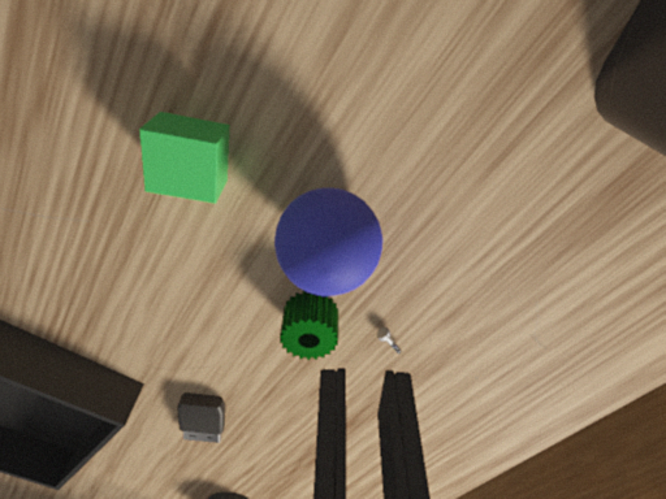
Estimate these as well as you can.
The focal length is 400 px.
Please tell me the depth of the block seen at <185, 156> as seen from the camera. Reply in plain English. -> The z-distance from the camera to the block seen at <185, 156> is 132 mm.
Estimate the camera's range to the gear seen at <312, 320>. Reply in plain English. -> The camera's distance to the gear seen at <312, 320> comes out to 175 mm.
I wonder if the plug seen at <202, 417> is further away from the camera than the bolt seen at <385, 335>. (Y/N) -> Y.
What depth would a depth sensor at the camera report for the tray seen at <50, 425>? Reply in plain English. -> As far as I can tell, the tray seen at <50, 425> is 251 mm from the camera.
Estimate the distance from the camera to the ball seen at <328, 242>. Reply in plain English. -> Measured from the camera, the ball seen at <328, 242> is 129 mm away.
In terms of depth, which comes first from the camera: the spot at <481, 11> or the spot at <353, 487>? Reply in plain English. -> Between the spot at <481, 11> and the spot at <353, 487>, the one that comes first in depth is the spot at <481, 11>.
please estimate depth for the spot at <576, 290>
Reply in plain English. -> Measured from the camera, the spot at <576, 290> is 188 mm away.
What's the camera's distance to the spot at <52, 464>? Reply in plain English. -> The estimated depth of the spot at <52, 464> from the camera is 257 mm.
